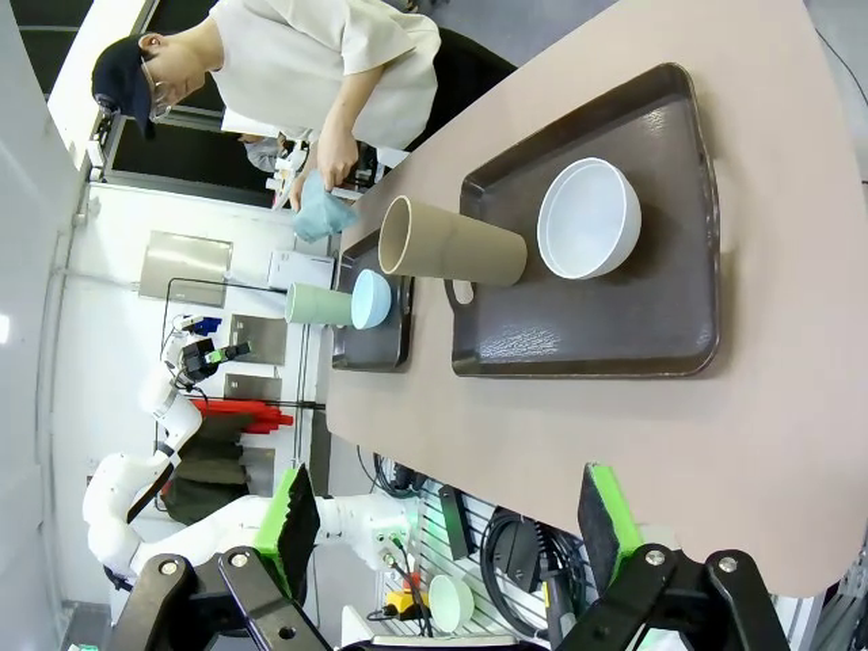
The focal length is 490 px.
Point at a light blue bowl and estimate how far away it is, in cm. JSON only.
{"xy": [372, 292], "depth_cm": 87.4}
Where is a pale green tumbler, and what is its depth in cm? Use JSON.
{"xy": [312, 304], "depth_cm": 98.7}
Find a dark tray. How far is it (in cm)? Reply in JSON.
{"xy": [643, 319], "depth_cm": 41.9}
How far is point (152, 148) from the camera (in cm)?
363.6
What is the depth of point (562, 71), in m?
0.543
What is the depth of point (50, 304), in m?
3.031
